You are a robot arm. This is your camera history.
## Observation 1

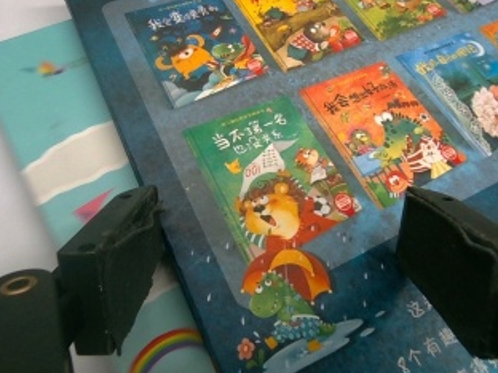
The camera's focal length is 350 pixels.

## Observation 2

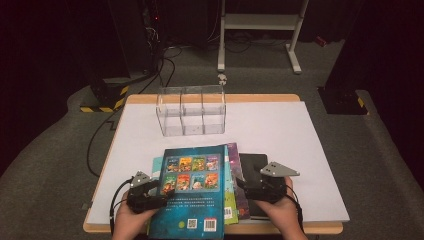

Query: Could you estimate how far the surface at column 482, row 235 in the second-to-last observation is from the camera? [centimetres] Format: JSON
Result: {"answer_cm": 6.6}
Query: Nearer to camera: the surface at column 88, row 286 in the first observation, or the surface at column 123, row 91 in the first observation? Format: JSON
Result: {"answer": "surface at column 88, row 286 in the first observation"}
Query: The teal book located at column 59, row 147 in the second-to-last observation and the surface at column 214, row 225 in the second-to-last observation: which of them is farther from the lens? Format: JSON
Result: {"answer": "teal book located at column 59, row 147 in the second-to-last observation"}
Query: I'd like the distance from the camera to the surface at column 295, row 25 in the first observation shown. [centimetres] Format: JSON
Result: {"answer_cm": 13.8}
